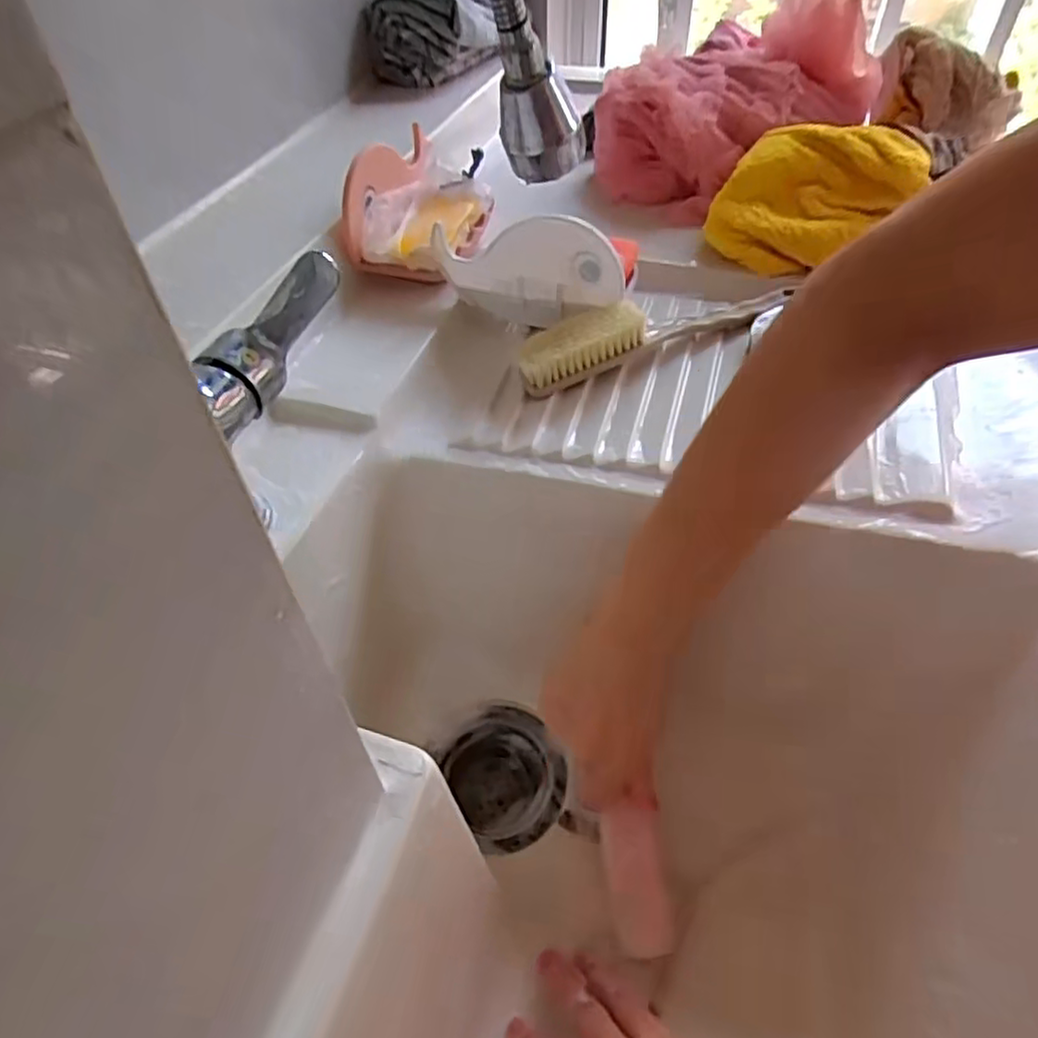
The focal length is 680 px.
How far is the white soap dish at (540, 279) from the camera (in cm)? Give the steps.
Edge pixels: (447, 281), (623, 261)
Actual span across the view ~ 12.8 cm
Span in the image = sqrt((623 - 447)**2 + (281 - 261)**2) = 177 px
Distance from the camera = focal length * actual span / span in the image = 680 * 12.8 / 177 = 49.2 cm
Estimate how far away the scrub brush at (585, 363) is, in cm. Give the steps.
Edge pixels: (522, 384), (795, 288)
Actual span across the view ~ 20.7 cm
Span in the image = sqrt((795 - 522)**2 + (384 - 288)**2) = 289 px
Distance from the camera = focal length * actual span / span in the image = 680 * 20.7 / 289 = 48.7 cm
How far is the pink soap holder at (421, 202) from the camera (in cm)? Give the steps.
Edge pixels: (416, 123), (416, 282)
Actual span across the view ~ 12.9 cm
Span in the image = 282 - 123 = 159 px
Distance from the camera = focal length * actual span / span in the image = 680 * 12.9 / 159 = 55.2 cm
